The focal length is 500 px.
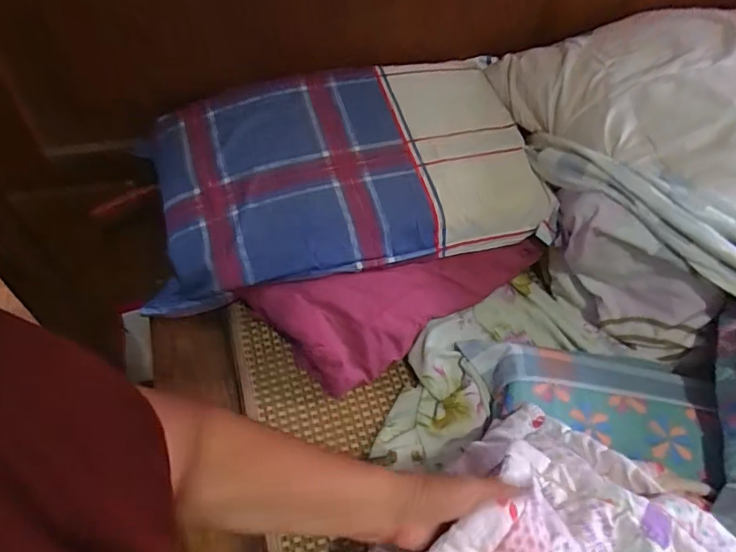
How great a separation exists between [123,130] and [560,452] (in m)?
0.82

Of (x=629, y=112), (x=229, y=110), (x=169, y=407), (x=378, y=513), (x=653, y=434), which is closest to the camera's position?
(x=169, y=407)

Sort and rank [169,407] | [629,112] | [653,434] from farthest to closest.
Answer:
[629,112] → [653,434] → [169,407]

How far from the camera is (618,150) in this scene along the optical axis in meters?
0.69

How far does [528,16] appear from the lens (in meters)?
1.04

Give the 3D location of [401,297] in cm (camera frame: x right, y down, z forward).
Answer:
(4.8, 3.1, 73.0)

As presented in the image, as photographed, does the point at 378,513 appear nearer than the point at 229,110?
Yes

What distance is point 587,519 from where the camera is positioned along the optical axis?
46.1 centimetres

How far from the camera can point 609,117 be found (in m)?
0.71

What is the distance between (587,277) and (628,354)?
0.13 m

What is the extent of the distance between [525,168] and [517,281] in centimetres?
18.6

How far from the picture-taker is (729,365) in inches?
24.32

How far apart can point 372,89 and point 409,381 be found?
0.50 metres

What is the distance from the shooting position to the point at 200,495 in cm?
36.1

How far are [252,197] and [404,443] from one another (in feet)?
1.33

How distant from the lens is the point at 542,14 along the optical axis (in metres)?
1.03

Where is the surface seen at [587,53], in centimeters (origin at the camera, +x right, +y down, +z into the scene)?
(34.4, -34.9, 78.6)

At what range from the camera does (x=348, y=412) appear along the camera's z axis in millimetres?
707

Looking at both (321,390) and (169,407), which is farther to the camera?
(321,390)

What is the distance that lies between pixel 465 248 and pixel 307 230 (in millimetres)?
243

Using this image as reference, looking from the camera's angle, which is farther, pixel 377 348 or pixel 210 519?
pixel 377 348

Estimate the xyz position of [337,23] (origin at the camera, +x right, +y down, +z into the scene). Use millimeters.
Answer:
(-53, -435, 862)

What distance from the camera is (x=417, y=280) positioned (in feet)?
2.43
